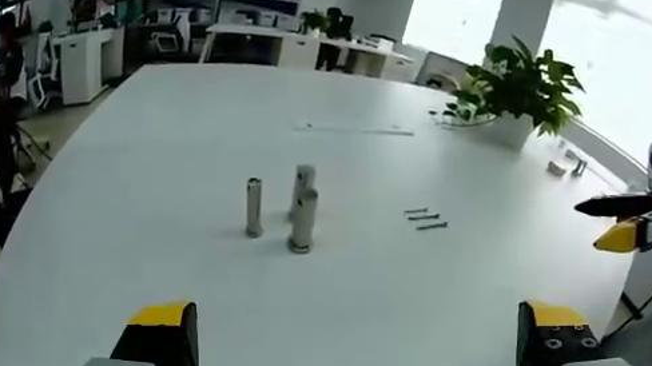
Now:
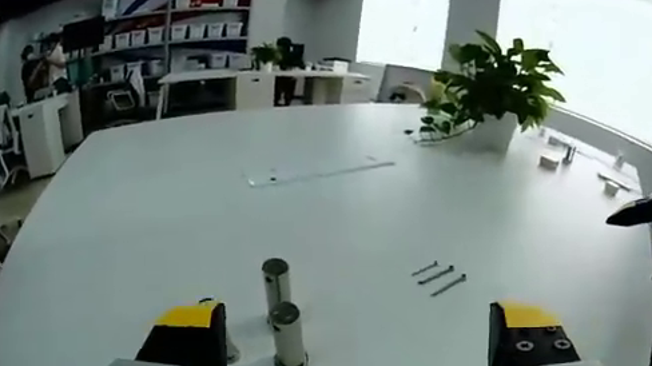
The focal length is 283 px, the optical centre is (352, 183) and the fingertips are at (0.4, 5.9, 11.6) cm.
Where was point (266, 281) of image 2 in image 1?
[297, 177]
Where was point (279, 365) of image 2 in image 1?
[291, 244]
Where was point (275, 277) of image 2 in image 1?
[305, 175]
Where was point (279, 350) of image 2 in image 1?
[294, 233]
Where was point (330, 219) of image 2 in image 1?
[350, 163]
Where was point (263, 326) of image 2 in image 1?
[285, 218]
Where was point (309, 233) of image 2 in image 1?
[331, 168]
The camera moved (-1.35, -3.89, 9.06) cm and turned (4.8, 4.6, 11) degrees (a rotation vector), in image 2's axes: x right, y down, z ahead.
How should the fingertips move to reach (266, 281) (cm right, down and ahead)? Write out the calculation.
In image 1: (297, 177)
Lens distortion: too large to triangulate
Estimated depth ≈ 18.6 cm
Right of the camera ≈ -6.1 cm
Down from the camera ≈ 6.9 cm
From the fingertips = (right, down, depth) - fingertips = (-6.1, 6.9, 18.6) - (0.4, 5.9, 11.6) = (-6.5, 1.0, 7.0) cm
Between the fingers? no
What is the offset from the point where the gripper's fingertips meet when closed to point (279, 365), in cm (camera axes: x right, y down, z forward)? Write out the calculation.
In image 1: (291, 244)
Lens distortion: too large to triangulate
Estimated depth ≈ 17.4 cm
Right of the camera ≈ -5.4 cm
Down from the camera ≈ 13.5 cm
From the fingertips = (right, down, depth) - fingertips = (-5.4, 13.5, 17.4) - (0.4, 5.9, 11.6) = (-5.8, 7.6, 5.8) cm
Between the fingers? no
